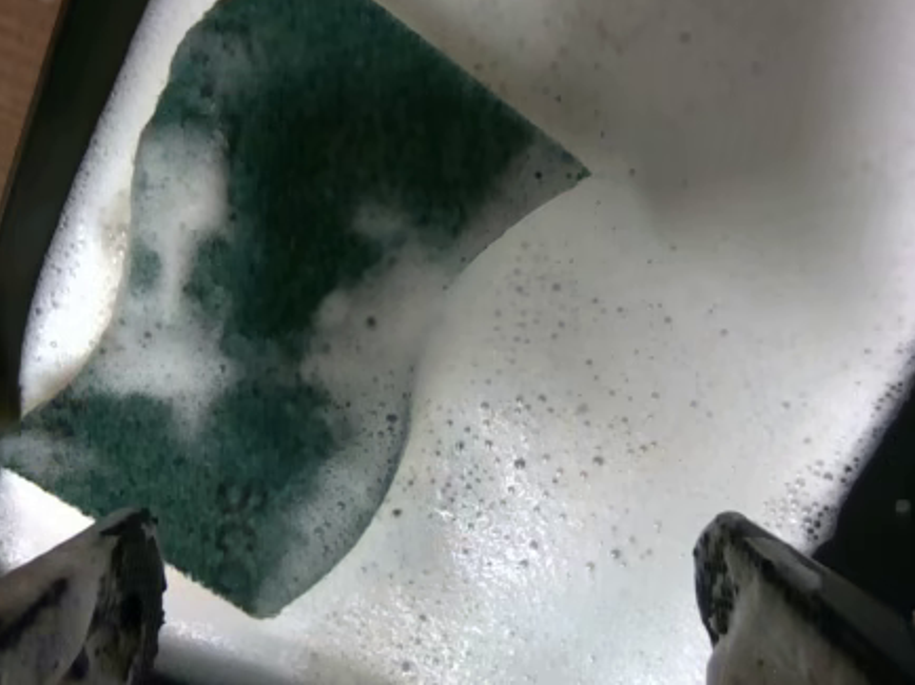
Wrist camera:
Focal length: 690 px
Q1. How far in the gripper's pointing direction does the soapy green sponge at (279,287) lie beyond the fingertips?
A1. ~5.5 centimetres

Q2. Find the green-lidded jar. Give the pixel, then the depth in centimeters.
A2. No green-lidded jar in view, so I can't say.

